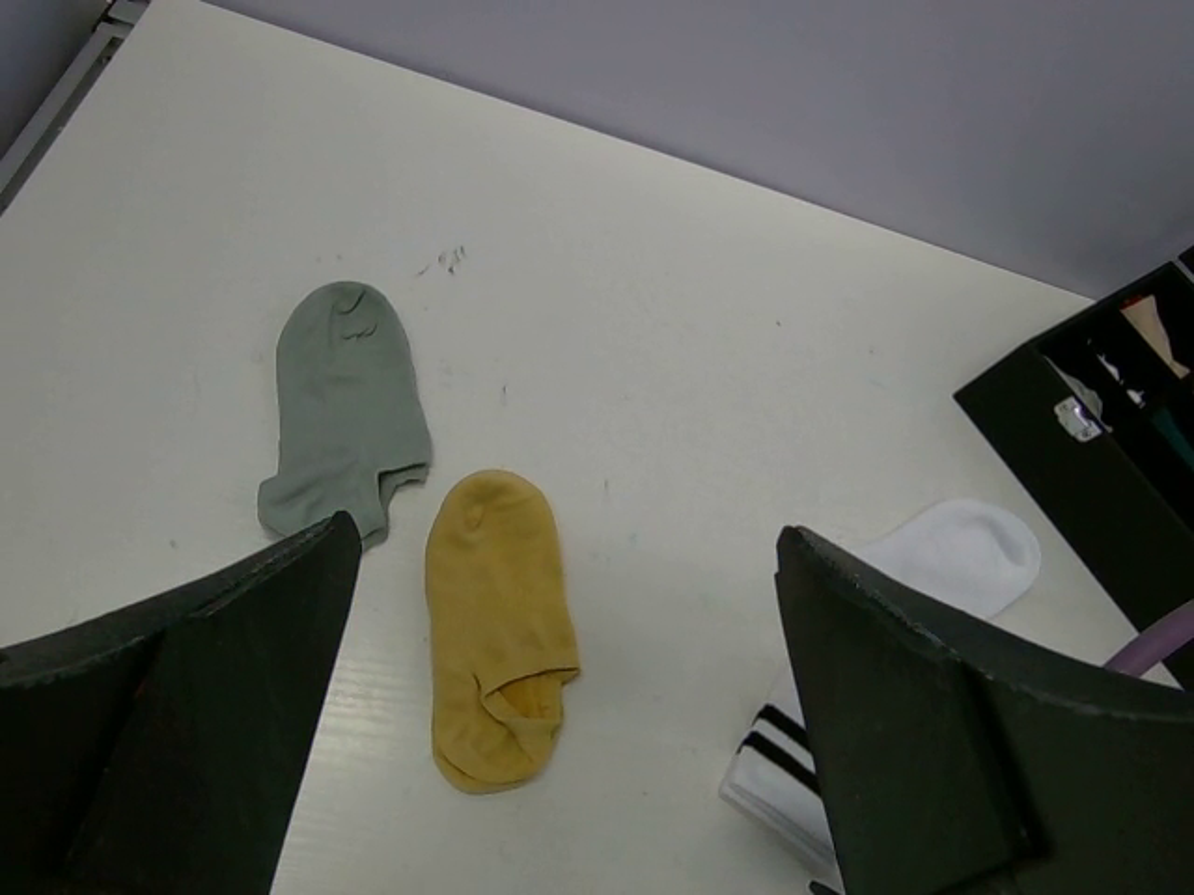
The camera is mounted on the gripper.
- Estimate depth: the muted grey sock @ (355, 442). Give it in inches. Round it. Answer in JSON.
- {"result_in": 16}
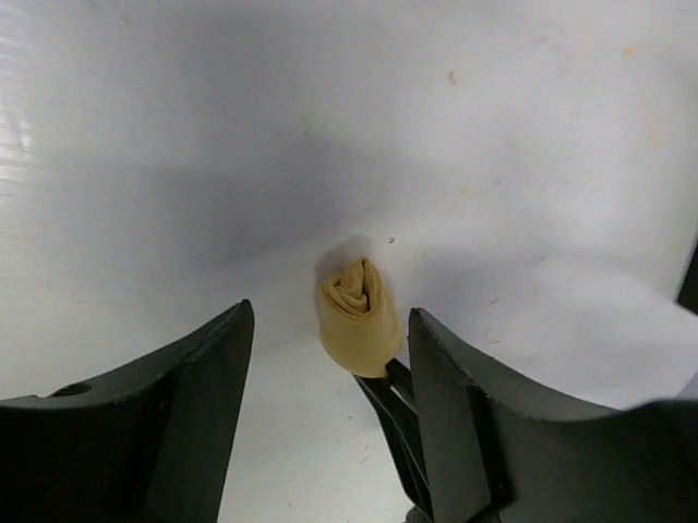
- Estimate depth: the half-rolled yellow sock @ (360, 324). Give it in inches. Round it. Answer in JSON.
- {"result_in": 7}
